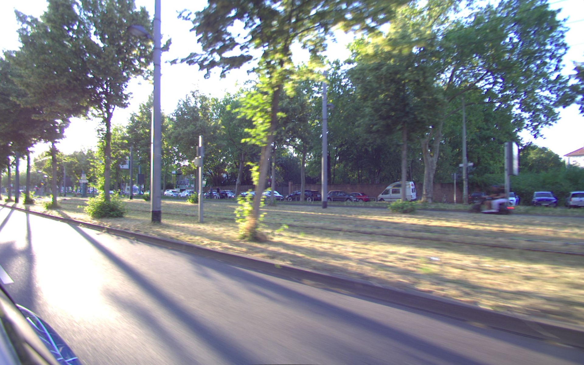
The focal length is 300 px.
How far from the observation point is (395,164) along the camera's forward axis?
48.6 metres

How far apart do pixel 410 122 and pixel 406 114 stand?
5.89ft

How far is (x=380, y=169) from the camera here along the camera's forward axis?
140ft

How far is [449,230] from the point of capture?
9329mm

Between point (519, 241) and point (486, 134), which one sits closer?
point (519, 241)

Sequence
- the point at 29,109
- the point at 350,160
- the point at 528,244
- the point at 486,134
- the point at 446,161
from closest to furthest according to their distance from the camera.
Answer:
the point at 528,244
the point at 29,109
the point at 350,160
the point at 446,161
the point at 486,134

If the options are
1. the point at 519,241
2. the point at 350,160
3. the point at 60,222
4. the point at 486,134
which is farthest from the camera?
the point at 486,134

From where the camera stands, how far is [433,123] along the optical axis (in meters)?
17.4

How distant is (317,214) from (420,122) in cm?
731

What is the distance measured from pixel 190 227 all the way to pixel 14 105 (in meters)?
15.1

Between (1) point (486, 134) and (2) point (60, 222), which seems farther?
(1) point (486, 134)

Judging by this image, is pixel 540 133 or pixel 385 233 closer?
pixel 385 233

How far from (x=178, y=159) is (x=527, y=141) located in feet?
259

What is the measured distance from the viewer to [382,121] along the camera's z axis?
15.9 m

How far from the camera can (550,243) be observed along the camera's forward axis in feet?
23.2

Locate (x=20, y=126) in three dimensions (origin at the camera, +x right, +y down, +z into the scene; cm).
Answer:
(-1658, -335, 1884)

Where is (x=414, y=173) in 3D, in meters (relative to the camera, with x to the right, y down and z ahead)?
(20.66, -1.31, 49.30)

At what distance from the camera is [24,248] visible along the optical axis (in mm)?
7663

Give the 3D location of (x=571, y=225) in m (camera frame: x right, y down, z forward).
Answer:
(9.87, 1.49, 10.55)

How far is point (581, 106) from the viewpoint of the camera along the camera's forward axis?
11.7 meters

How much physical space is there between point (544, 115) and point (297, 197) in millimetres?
25511

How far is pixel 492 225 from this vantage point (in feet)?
34.5

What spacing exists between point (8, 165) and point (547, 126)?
55.5m
